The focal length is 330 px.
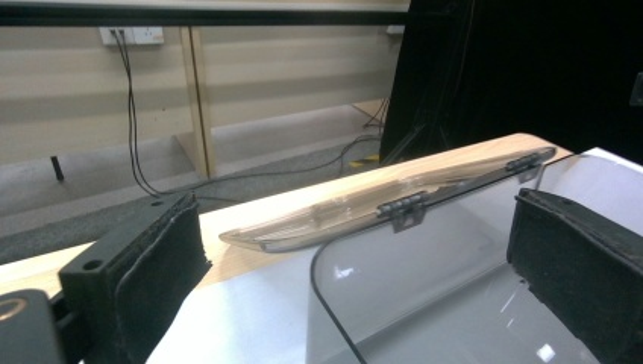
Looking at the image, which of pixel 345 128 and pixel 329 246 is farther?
pixel 345 128

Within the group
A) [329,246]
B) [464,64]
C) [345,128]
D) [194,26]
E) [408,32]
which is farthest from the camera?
[345,128]

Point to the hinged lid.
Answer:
(393,199)

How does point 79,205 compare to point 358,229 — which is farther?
point 79,205

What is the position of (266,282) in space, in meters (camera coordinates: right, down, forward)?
(-0.039, 0.070, 0.230)

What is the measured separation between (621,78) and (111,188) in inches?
71.81

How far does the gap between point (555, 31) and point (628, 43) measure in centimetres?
19.6

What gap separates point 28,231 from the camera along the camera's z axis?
1.14m

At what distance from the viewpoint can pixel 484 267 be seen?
0.842 ft

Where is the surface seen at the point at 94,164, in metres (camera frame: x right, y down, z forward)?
(-1.027, -0.081, 1.477)

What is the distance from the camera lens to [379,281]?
7.51 inches

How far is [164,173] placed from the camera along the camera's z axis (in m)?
1.47

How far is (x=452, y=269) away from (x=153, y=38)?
1.15m

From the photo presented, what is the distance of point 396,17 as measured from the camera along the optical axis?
3.504 ft

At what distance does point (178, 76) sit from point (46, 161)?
2.701ft

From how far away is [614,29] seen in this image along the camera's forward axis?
36.99 inches

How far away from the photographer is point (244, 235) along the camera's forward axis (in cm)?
28.7

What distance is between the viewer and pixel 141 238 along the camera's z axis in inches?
2.70
